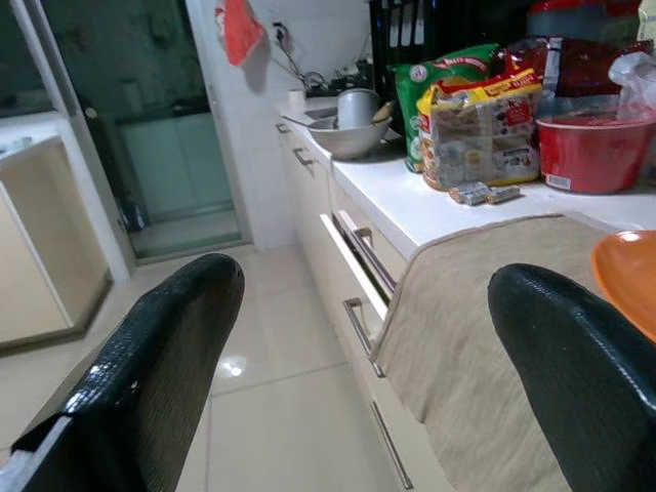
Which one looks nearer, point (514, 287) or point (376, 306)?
point (514, 287)

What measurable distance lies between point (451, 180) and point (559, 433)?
0.520m

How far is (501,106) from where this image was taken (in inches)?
20.56

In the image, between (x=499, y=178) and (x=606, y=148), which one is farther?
(x=499, y=178)

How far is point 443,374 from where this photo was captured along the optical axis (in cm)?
36.4

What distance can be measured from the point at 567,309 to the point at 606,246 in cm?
33.7

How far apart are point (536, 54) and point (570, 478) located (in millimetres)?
625

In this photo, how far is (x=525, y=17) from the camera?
2.083ft

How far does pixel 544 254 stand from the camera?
0.385 metres

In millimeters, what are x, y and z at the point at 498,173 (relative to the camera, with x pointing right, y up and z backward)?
(225, 97, -561)

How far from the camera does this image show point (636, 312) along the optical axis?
0.279 meters

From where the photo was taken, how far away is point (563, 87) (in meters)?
0.565

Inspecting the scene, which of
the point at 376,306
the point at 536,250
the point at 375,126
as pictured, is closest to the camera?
the point at 536,250

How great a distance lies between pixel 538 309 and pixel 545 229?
393 mm

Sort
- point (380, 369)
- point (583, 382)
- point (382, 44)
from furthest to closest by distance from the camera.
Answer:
point (382, 44) > point (380, 369) > point (583, 382)

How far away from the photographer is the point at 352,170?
0.746 meters

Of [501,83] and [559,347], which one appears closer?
[559,347]

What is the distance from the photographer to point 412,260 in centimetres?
43.8

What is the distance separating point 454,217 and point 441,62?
264mm

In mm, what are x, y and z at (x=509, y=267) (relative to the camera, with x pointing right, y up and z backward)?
(43, -5, -101)

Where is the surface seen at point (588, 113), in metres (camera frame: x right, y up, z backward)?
(0.327, 0.168, -0.525)

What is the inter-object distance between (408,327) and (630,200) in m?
0.307

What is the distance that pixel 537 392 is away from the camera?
8.6 centimetres
